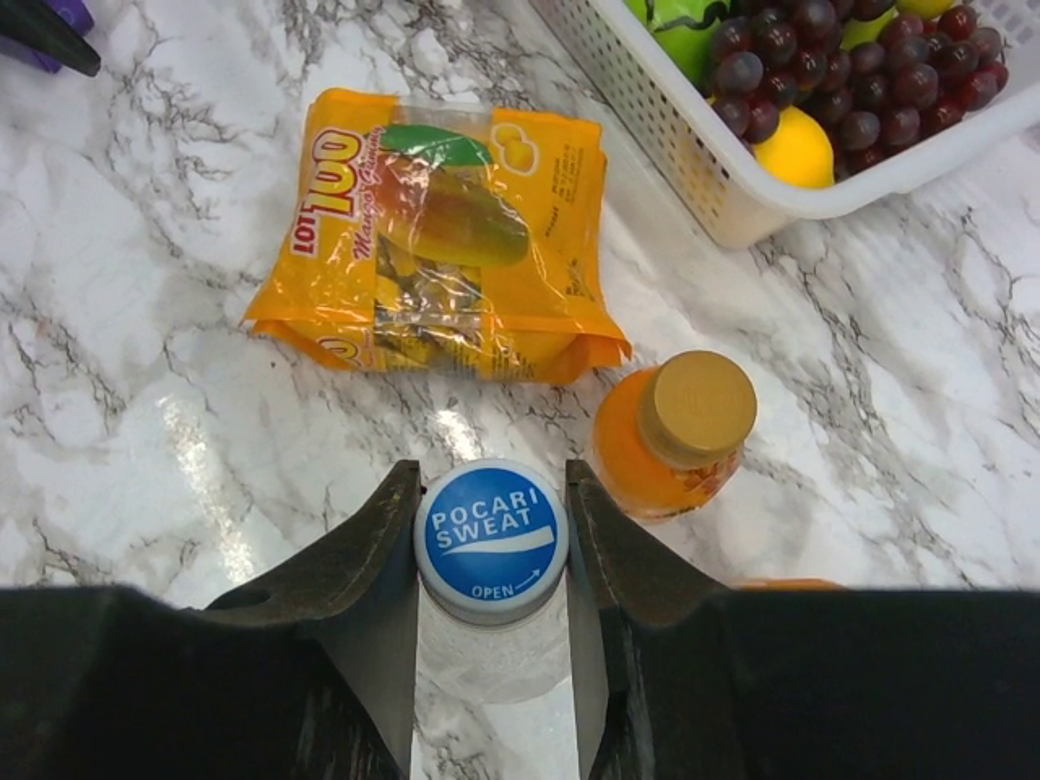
To guard the orange bottle at (676, 421) against a sideways collision with the white cap at (493, 519), on which side of the orange bottle at (676, 421) should a bumper go, right or left? Return JSON.
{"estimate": "left"}
To slide the white cap at (493, 519) toward the orange bottle at (676, 421), which way do I push it, right or left, from the camera's view? Return JSON.
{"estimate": "right"}
If the only one of the white cap at (493, 519) and the orange bottle at (676, 421) left unmoved is the one nearest the lens, is the white cap at (493, 519) left unmoved? Return JSON.
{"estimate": "yes"}
Is the sign of range_to(the white cap at (493, 519)) minus range_to(the orange bottle at (676, 421)) negative or positive? Return JSON.
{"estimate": "negative"}
